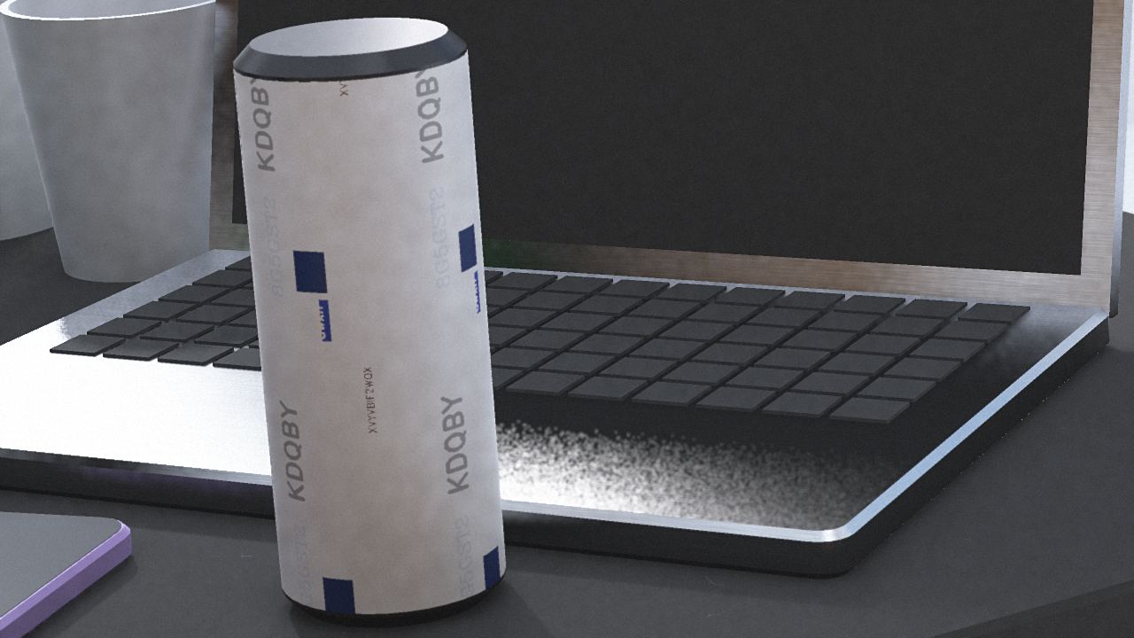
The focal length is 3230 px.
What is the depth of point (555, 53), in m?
1.00
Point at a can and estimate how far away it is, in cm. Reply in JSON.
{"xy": [372, 318], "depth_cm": 72.1}
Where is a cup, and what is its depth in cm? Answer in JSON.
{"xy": [120, 128], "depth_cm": 105.0}
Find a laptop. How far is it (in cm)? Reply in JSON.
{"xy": [677, 272], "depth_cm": 98.2}
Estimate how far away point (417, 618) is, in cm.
74.3
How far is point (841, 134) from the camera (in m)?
0.95
